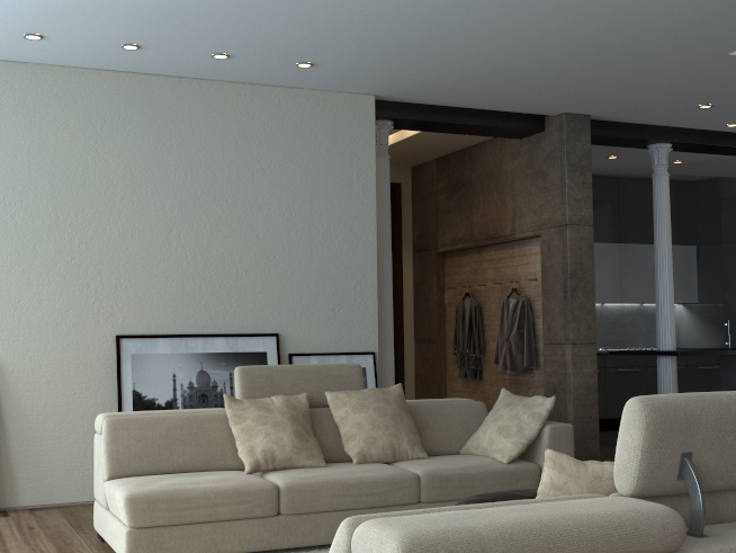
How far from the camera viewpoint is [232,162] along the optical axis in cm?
732

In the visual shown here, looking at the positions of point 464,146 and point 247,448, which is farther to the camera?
point 464,146

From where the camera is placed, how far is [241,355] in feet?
23.7

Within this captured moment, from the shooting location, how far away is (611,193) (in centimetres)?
1203

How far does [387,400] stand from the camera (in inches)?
231

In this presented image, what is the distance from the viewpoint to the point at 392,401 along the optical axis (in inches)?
231

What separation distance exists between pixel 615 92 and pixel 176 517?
195 inches

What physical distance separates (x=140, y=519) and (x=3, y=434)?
2275mm

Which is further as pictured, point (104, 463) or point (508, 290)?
point (508, 290)

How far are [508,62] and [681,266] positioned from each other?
632cm

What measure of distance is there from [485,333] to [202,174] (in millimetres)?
3814

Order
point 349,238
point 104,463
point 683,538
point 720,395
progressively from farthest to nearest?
point 349,238 > point 104,463 > point 720,395 > point 683,538

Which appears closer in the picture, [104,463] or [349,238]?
[104,463]

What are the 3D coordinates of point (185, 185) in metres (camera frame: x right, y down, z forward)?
(-1.32, -0.66, 7.16)

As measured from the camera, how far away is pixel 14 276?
6.65 m

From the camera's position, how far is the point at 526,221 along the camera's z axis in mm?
9076

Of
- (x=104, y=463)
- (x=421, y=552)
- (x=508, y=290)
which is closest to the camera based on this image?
(x=421, y=552)

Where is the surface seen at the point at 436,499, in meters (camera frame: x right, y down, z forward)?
(0.37, 1.20, 5.36)

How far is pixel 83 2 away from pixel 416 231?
5.98 metres

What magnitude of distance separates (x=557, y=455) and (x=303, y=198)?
5076 millimetres

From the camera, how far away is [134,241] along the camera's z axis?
699 centimetres

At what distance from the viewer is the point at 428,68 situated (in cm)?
707

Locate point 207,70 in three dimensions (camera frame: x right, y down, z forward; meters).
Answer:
(-1.13, -1.46, 7.04)
